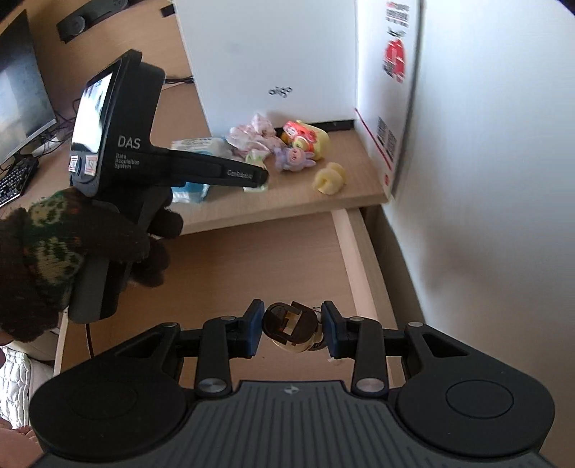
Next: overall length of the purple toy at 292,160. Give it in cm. 4.4 cm.
